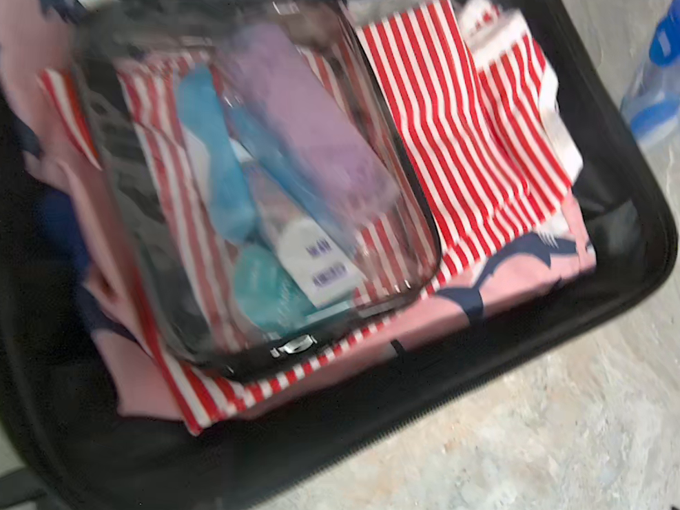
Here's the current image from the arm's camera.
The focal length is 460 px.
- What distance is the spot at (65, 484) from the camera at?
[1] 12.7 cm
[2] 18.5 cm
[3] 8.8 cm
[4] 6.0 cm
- [2] 18.5 cm
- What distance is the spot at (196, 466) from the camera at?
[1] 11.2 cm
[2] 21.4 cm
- [2] 21.4 cm
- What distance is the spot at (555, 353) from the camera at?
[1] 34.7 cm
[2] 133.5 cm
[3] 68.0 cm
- [1] 34.7 cm
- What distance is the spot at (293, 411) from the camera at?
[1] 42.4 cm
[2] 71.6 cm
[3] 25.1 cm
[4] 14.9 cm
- [3] 25.1 cm
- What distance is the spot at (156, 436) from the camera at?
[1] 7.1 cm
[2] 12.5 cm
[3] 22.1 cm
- [3] 22.1 cm
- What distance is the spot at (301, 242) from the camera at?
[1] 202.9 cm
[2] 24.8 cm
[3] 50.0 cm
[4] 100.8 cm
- [2] 24.8 cm
